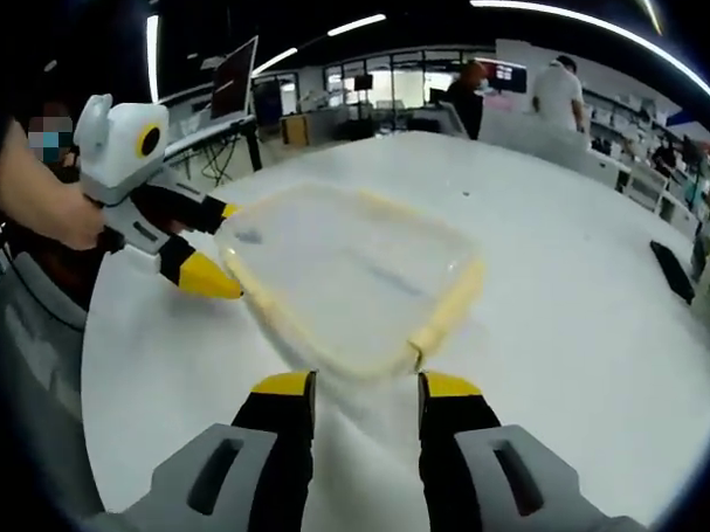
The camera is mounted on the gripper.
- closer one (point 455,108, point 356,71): Point 455,108.
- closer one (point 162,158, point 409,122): Point 162,158.
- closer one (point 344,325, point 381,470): Point 381,470.
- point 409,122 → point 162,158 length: 4.66 metres.
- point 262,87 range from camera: 4.28 metres.
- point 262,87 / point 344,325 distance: 6.20 metres.
